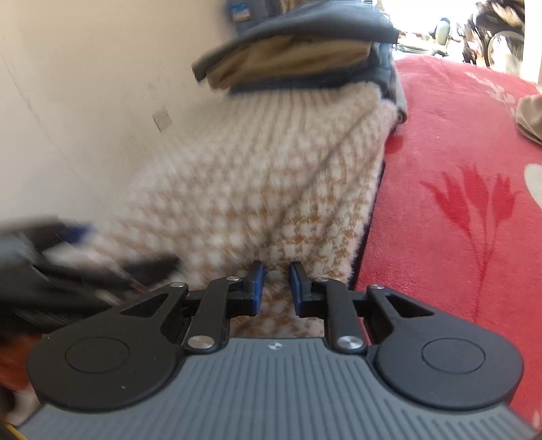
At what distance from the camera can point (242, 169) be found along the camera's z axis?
17.7cm

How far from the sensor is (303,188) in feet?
0.56

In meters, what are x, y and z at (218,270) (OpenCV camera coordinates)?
(-0.034, 0.038, 0.142)

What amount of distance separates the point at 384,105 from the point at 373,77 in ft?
0.21

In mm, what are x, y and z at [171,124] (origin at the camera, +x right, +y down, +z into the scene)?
(-491, -381, 1054)

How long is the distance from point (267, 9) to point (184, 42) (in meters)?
0.54

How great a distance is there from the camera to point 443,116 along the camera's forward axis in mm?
329

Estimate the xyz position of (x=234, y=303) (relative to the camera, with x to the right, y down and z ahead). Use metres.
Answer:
(-0.015, 0.035, 0.085)

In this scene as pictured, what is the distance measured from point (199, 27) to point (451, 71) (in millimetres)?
1198

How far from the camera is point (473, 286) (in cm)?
16.3

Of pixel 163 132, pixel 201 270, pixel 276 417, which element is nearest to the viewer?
pixel 276 417

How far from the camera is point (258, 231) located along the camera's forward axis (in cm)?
15.4

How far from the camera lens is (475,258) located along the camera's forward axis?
0.18 metres

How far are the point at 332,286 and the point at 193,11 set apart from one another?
4.705ft

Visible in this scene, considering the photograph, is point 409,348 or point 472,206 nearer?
point 409,348

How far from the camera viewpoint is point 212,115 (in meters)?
0.27

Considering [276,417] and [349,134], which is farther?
[349,134]

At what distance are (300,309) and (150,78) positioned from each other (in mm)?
1141

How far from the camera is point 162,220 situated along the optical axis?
15.4 centimetres

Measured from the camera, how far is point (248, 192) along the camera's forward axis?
164 mm

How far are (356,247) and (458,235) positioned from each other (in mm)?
128

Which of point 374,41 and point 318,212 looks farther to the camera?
point 374,41

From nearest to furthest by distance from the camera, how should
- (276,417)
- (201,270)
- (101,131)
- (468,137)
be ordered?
(276,417) < (201,270) < (468,137) < (101,131)
